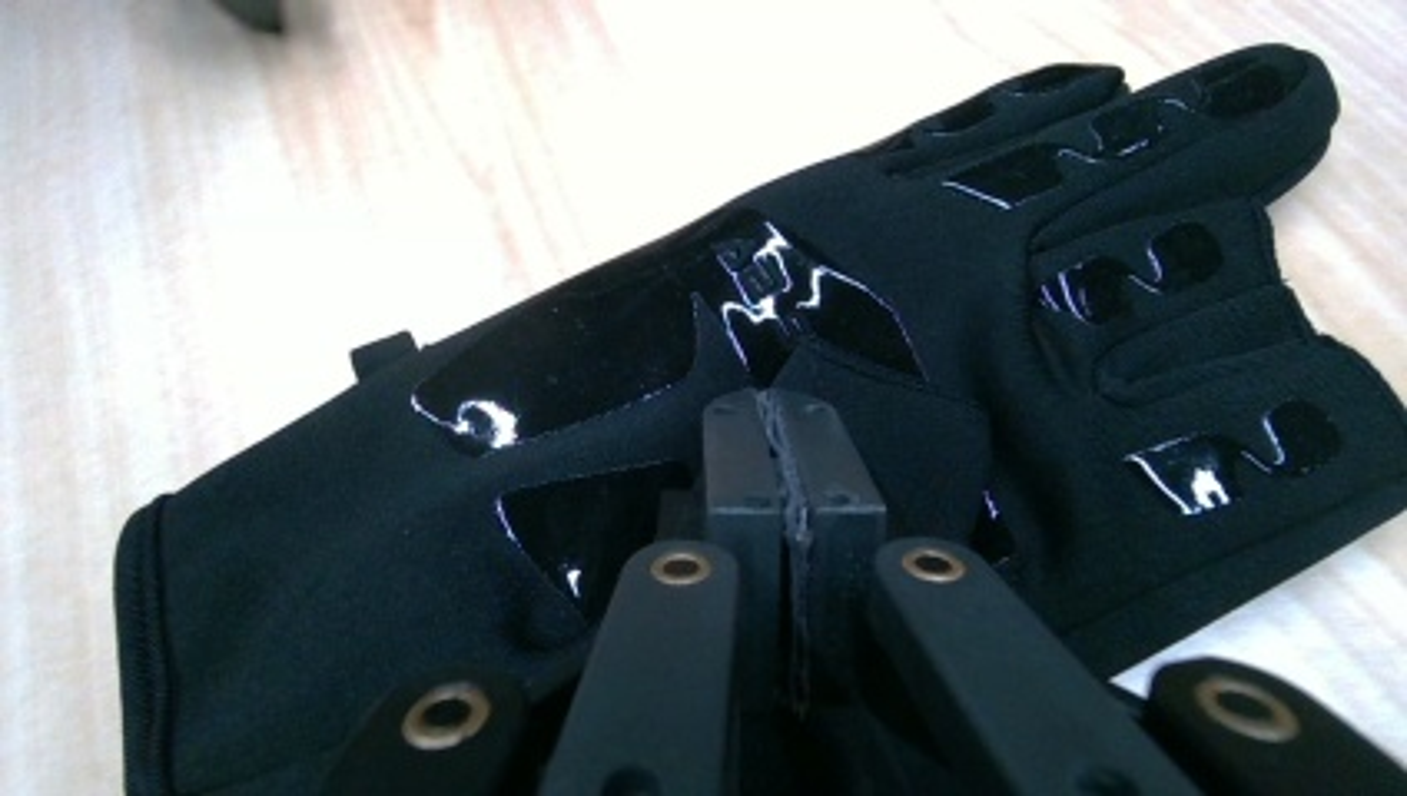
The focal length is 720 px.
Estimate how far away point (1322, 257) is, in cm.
13.2
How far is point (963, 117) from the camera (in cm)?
13.7
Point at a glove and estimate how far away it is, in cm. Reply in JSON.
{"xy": [1000, 280], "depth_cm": 10.8}
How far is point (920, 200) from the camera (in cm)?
12.3
